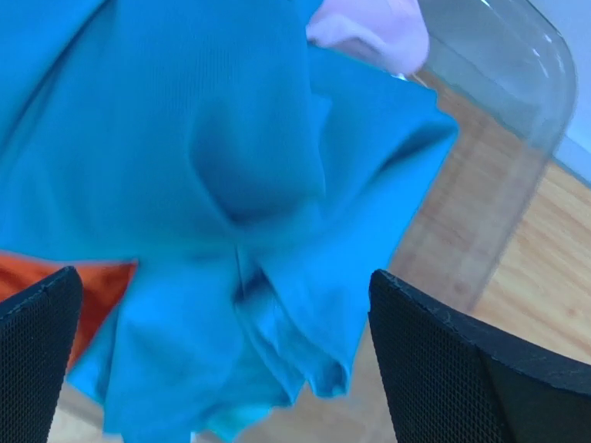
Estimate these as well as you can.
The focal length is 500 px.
Comparing the pink shirt seen at (370, 6) and point (493, 280), the more distant object is point (493, 280).
The teal-blue shirt seen at (109, 133) lies at roughly 0.19 metres from the camera.
Looking at point (469, 62) and point (74, 313), what sits nearer the lens is point (74, 313).
As the crow flies, the pink shirt seen at (370, 6) to point (347, 357) is 0.19 metres.
The camera sees point (8, 315) at a depth of 0.10 metres.
When point (347, 357) and point (423, 404) are compared by distance to the camera, the closer is point (423, 404).
The range from the camera to point (159, 207) is 0.20 metres.
